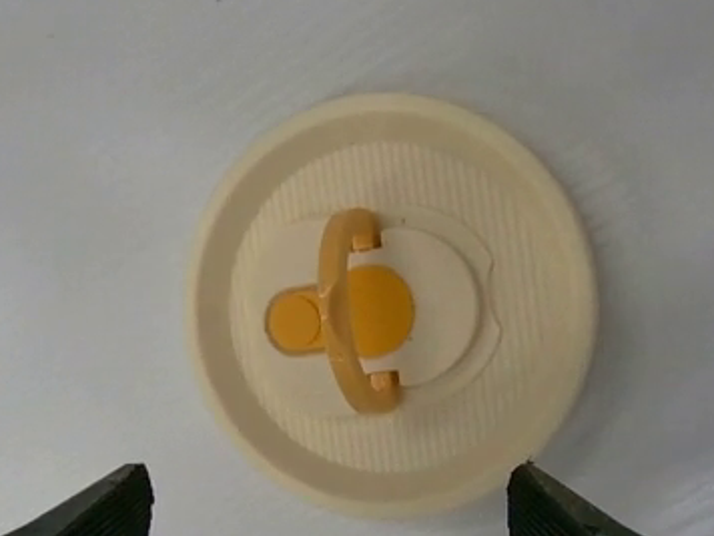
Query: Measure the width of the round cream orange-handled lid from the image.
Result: Around 4.4 inches
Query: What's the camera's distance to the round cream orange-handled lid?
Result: Around 8.2 inches
